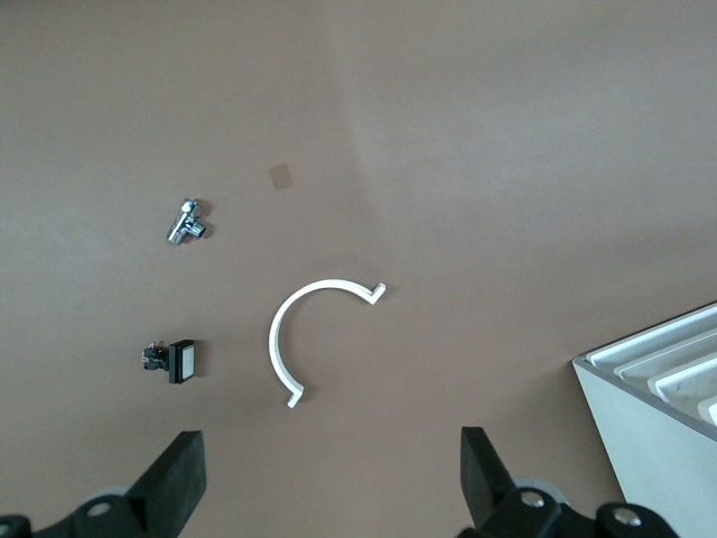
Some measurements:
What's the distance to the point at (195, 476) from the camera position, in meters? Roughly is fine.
~0.14 meters
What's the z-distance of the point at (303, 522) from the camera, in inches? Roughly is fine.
~23 inches
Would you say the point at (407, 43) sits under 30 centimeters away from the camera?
no
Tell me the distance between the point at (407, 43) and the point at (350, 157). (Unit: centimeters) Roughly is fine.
~16 centimeters
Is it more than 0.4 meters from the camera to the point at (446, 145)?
yes
